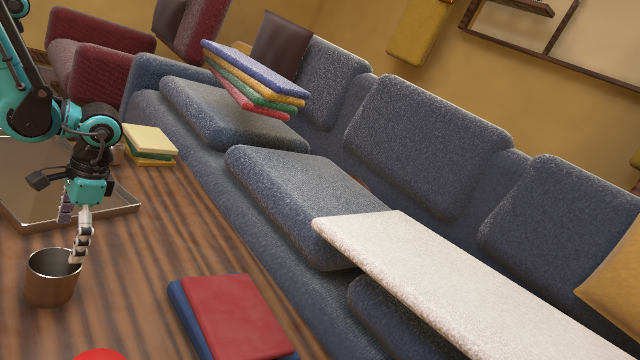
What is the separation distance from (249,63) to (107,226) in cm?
92.0

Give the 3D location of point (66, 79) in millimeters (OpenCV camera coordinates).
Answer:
(-1501, -595, 2354)

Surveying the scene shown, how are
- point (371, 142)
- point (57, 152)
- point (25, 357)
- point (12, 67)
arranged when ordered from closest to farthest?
1. point (12, 67)
2. point (25, 357)
3. point (57, 152)
4. point (371, 142)

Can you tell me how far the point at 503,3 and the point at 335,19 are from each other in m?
2.147

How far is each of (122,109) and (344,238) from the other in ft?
5.710

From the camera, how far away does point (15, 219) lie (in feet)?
3.205

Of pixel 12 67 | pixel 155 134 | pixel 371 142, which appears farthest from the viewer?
pixel 371 142

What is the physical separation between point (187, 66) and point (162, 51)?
1936mm

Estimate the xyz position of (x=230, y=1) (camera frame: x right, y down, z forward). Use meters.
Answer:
(-0.593, -1.183, 2.637)

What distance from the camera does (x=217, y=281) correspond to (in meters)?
1.043

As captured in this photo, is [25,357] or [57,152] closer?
[25,357]

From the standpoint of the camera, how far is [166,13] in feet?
9.114

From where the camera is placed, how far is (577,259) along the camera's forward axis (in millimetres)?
1309

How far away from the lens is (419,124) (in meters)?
1.776

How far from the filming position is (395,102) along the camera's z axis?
1879 millimetres

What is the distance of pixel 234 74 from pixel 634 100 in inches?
102.97

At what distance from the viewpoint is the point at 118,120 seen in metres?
0.692

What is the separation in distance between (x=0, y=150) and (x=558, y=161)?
185.7cm

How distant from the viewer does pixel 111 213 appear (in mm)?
1174

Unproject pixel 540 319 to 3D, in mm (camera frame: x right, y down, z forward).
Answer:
(564, 357, 1018)

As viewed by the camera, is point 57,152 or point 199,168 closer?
point 57,152

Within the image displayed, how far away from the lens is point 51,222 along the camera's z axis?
102.4 cm

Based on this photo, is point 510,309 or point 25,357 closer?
point 25,357
